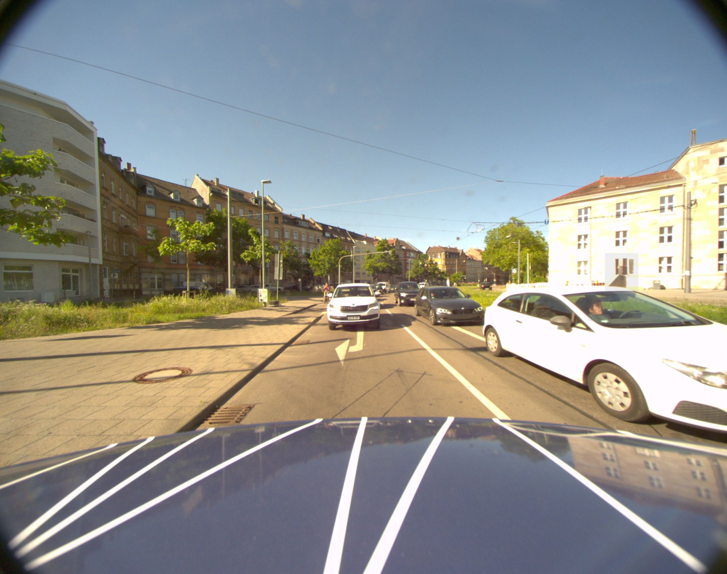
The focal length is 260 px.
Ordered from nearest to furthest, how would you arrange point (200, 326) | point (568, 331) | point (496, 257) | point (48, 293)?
point (568, 331) → point (200, 326) → point (48, 293) → point (496, 257)

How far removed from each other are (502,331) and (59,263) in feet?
120

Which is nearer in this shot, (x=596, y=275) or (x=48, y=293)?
(x=48, y=293)

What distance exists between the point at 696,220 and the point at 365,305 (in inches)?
1609

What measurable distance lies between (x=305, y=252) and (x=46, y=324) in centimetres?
5988

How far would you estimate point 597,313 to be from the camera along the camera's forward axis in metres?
3.95

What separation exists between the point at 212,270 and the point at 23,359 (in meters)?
48.0

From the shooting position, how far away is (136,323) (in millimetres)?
9570

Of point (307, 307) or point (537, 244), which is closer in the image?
point (307, 307)

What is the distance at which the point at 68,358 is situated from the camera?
546cm

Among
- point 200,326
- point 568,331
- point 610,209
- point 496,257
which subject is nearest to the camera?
point 568,331

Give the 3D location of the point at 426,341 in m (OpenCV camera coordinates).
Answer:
(1.76, 1.48, 7.34)

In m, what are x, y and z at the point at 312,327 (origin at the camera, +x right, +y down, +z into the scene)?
(-2.20, 1.58, 10.65)

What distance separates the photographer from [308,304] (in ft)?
71.6

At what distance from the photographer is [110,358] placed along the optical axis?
18.1 feet

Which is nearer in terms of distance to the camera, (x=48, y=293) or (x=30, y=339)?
(x=30, y=339)

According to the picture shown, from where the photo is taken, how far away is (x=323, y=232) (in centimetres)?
7146

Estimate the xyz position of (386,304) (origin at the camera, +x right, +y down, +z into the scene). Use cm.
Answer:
(177, 115, 2048)

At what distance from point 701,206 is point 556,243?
12670 mm

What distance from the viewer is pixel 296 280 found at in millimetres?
64201

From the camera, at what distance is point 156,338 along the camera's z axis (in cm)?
758

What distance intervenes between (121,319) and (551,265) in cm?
4470

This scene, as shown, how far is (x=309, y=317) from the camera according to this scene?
44.5 feet
